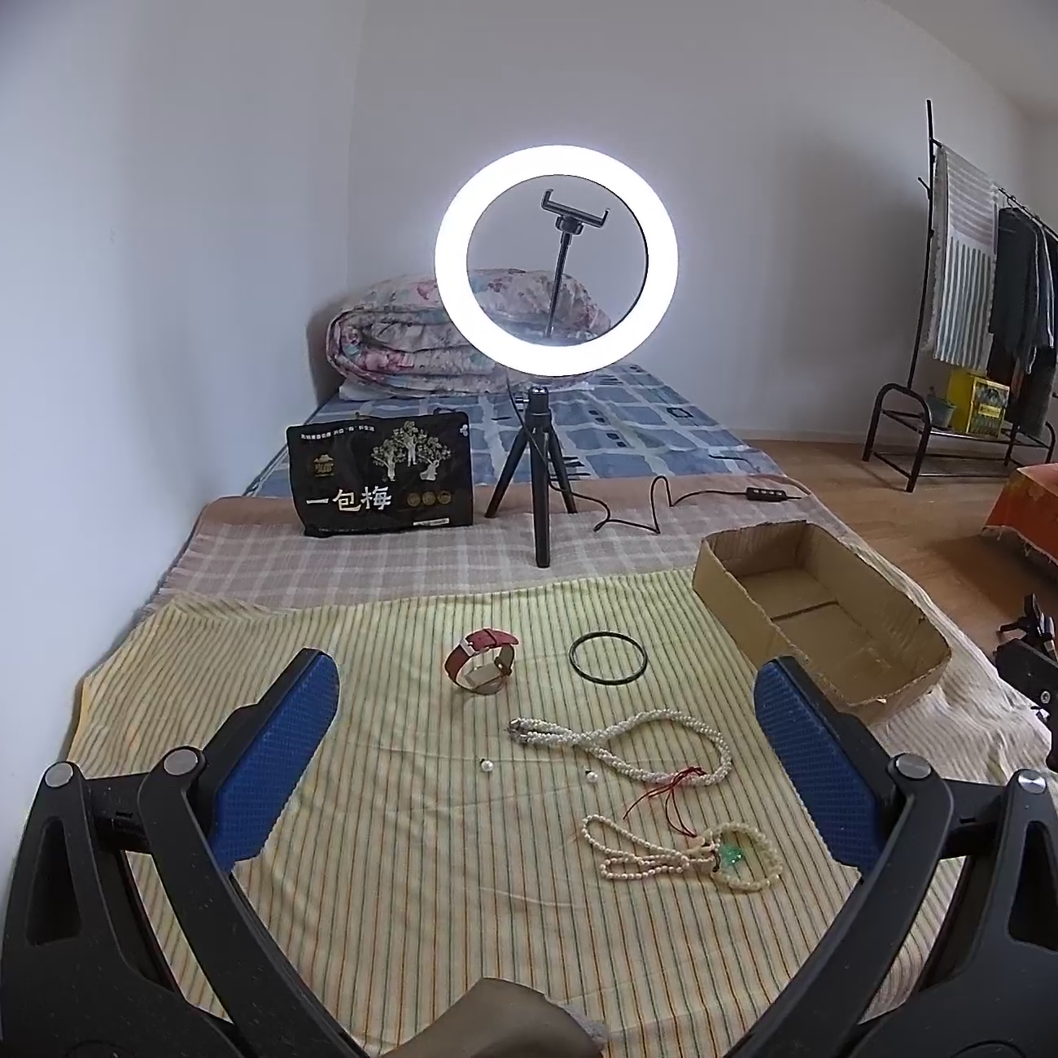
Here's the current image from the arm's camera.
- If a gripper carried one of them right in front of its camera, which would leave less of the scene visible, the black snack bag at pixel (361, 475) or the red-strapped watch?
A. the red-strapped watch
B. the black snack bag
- B
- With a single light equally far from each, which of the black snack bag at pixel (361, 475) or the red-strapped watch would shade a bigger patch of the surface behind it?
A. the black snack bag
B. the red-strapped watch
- A
